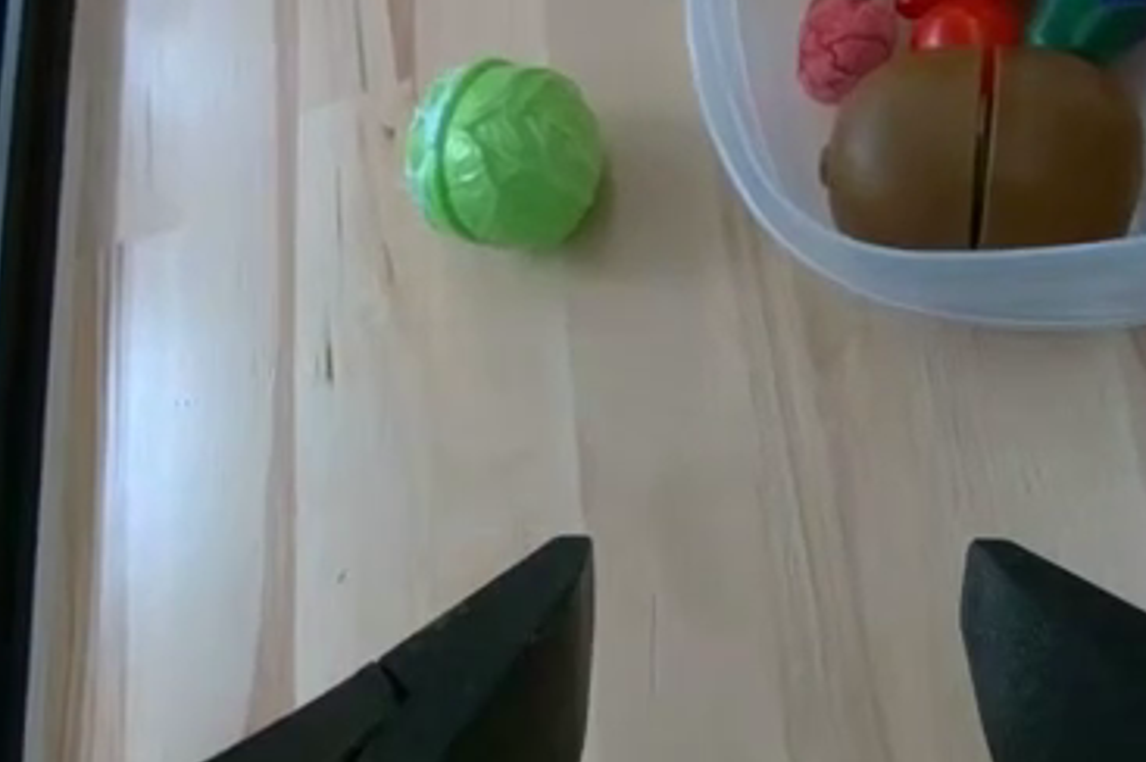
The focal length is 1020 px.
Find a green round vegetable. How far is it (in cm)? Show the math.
Position in the image: (501, 135)
Edge pixels: (409, 137), (600, 169)
Span in pixels = sqrt((600 - 409)^2 + (169 - 137)^2) = 194 px
True span ≈ 4.9 cm
Distance = focal length * true span / span in pixels = 1020 * 4.9 / 194 = 25.8 cm
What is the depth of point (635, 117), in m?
0.28
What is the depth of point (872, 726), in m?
0.23
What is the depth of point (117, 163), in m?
0.34
